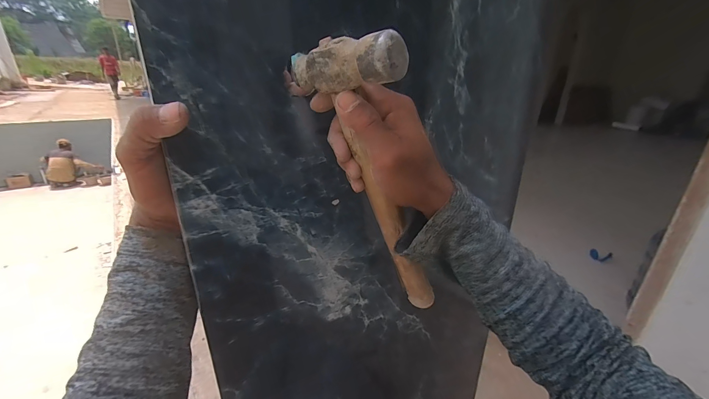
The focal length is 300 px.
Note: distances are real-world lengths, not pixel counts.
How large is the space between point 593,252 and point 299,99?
207.4 cm

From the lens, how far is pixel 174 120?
19.8 cm

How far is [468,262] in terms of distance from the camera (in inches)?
10.82

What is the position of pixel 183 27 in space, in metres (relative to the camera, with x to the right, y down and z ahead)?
(-0.118, -0.119, 0.208)

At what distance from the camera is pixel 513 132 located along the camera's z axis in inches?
21.56

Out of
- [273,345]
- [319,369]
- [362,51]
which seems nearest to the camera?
[362,51]

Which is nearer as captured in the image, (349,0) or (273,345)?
(349,0)

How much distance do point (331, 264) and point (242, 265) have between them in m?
0.11

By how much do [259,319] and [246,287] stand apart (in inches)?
1.75

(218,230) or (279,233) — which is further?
(279,233)

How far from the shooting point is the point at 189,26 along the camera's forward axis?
0.21 metres

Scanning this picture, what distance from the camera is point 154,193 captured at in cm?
23.0

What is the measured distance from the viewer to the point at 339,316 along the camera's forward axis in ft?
1.30

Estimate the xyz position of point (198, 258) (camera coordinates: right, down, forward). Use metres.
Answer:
(-0.135, 0.051, 0.260)

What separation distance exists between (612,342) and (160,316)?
38.9 cm

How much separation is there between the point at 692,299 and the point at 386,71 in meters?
1.16

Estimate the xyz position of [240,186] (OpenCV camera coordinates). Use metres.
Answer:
(-0.101, -0.012, 0.265)

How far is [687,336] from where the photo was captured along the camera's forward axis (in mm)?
840

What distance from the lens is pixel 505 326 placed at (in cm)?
29.4

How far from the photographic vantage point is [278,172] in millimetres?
283

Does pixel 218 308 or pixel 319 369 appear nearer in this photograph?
pixel 218 308

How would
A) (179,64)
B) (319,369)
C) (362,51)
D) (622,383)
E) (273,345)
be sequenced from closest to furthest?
(362,51) < (179,64) < (622,383) < (273,345) < (319,369)

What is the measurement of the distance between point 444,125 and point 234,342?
0.37 m
